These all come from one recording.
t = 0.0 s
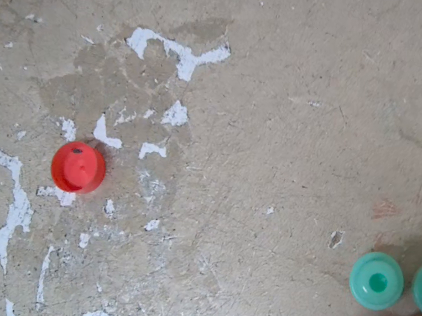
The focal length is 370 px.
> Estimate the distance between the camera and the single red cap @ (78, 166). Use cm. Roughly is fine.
24 cm
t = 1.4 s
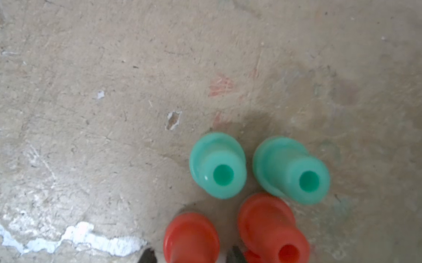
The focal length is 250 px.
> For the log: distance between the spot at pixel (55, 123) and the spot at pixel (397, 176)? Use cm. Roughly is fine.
18 cm
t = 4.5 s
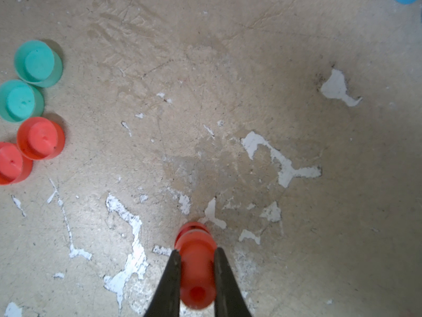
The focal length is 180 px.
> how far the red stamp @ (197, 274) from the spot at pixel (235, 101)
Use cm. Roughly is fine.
10 cm
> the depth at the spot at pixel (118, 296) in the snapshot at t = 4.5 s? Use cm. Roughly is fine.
12 cm
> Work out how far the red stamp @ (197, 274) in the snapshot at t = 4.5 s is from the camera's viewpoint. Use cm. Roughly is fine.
8 cm
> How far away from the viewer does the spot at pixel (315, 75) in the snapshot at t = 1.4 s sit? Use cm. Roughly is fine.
13 cm
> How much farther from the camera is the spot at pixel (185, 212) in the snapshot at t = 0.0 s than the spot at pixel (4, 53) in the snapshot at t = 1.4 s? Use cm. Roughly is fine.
10 cm
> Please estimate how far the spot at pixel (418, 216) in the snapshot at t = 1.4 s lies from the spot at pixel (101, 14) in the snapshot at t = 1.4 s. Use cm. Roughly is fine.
19 cm
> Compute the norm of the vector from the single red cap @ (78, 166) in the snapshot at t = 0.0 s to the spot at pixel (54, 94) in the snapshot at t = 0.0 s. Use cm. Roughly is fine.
5 cm
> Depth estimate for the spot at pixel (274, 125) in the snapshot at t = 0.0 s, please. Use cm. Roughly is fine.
21 cm
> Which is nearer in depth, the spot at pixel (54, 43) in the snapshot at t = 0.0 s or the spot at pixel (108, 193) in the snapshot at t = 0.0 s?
the spot at pixel (108, 193) in the snapshot at t = 0.0 s
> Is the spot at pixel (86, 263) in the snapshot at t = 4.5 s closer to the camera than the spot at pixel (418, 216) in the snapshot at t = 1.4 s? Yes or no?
yes
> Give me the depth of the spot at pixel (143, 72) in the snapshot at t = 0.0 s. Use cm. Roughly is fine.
24 cm
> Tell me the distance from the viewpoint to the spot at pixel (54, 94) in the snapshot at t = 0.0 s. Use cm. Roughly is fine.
26 cm
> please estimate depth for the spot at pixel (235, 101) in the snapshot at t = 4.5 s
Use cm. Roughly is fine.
13 cm
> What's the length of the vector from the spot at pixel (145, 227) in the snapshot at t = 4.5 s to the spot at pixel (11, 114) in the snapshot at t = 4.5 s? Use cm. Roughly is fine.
12 cm
